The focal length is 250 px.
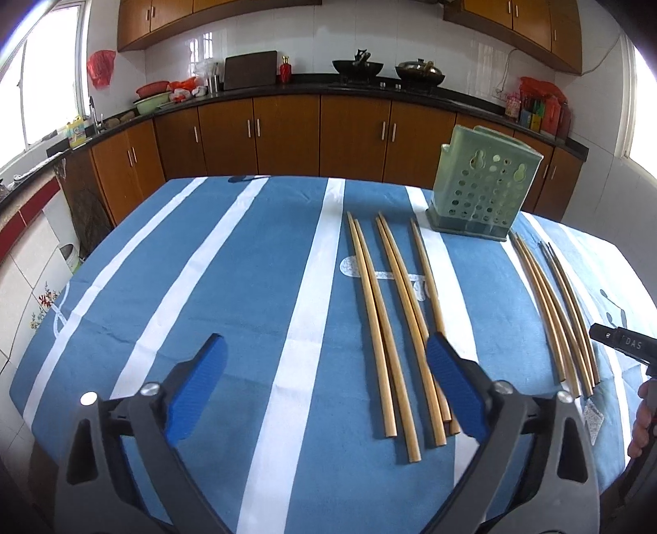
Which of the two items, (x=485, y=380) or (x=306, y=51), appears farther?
(x=306, y=51)

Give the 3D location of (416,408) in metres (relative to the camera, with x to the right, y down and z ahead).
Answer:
(0.061, 0.096, 0.147)

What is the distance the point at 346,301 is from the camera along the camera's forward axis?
21.9 centimetres

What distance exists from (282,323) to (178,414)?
0.14 m

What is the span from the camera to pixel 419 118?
1.12 meters

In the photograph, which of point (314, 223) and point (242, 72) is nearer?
point (314, 223)

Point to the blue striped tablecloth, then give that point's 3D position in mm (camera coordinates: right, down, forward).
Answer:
(246, 287), at (-76, 18, 226)

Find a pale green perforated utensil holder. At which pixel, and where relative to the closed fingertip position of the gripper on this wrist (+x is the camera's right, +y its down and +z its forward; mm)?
[480, 192], offset (190, -128, 132)

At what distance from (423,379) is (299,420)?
0.09 metres

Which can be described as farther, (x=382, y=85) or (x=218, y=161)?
(x=218, y=161)

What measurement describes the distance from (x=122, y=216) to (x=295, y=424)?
1603 millimetres

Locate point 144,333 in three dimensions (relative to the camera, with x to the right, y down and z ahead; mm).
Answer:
(-164, 58, 176)

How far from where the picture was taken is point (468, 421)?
6.4cm

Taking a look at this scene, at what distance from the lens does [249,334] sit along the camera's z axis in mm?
188

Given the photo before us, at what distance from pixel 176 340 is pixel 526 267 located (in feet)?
1.33

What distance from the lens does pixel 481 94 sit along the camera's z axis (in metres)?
1.32

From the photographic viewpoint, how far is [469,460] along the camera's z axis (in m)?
0.11

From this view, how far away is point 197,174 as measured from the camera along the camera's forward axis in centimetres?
145.8

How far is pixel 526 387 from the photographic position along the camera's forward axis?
146mm
